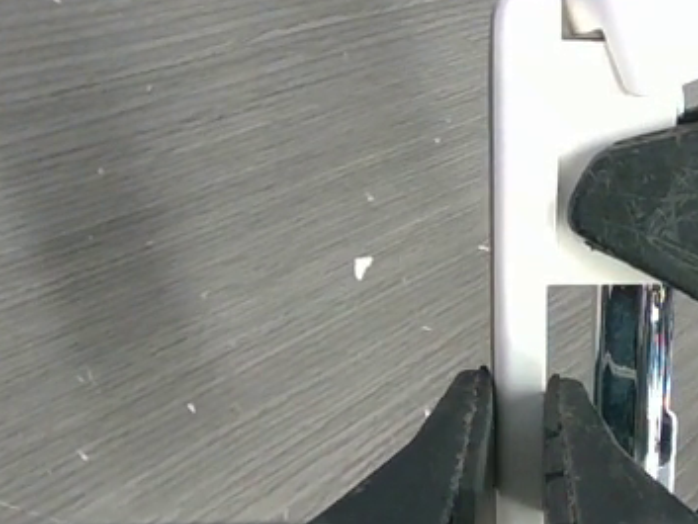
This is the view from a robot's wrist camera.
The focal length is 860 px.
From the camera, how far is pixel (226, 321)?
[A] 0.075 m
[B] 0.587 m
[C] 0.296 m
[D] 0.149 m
C
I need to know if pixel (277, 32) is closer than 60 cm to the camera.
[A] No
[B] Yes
B
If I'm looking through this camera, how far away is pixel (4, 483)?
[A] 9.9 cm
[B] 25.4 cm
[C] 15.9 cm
B
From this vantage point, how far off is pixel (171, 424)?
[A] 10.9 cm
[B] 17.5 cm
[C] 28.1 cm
C
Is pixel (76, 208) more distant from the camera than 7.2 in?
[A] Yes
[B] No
A
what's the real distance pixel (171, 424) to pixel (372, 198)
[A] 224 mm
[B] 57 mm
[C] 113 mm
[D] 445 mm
C
